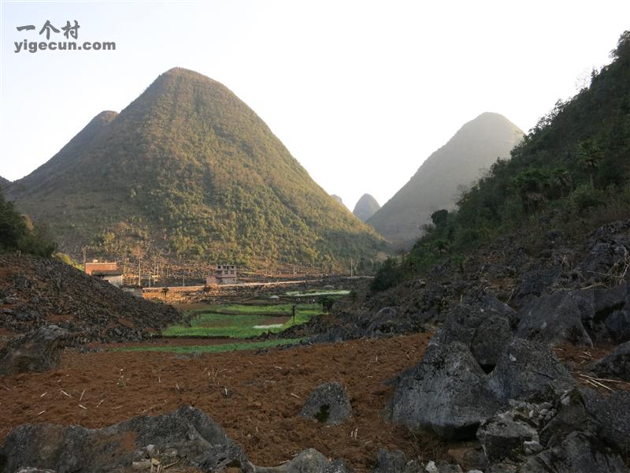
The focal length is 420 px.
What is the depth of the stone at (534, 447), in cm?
362.5
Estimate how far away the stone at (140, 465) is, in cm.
384.8
